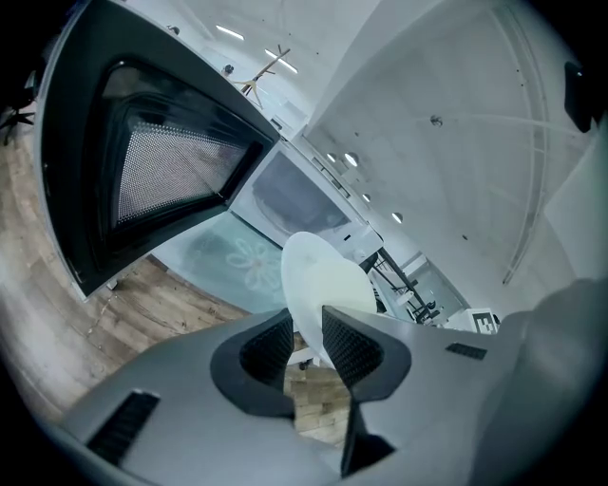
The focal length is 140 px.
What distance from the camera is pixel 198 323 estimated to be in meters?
0.65

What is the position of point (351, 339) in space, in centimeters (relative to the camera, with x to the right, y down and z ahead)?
(2.8, 6.1, 7.7)

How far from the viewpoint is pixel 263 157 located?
0.969ft

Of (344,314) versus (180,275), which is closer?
(344,314)

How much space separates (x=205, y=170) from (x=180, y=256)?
0.580 ft

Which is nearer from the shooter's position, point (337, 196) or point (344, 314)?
point (344, 314)

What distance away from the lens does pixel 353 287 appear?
149mm

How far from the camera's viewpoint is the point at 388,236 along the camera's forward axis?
221.93 inches

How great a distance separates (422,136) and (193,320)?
13.118 feet

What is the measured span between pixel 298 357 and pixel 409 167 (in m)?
4.20

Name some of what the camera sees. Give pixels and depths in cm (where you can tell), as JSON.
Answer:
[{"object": "plate", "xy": [318, 282], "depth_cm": 14.0}, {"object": "open door", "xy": [142, 171]}]

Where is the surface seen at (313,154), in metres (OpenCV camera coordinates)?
(0.294, -3.547, 5.355)

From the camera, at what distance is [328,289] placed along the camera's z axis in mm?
140

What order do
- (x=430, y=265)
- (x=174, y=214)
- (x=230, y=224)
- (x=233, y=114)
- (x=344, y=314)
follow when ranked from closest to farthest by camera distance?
(x=344, y=314), (x=233, y=114), (x=174, y=214), (x=230, y=224), (x=430, y=265)

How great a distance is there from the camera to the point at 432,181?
2.54 meters

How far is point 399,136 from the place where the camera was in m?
2.37

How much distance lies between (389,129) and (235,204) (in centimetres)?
371.6

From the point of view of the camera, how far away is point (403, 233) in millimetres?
5322
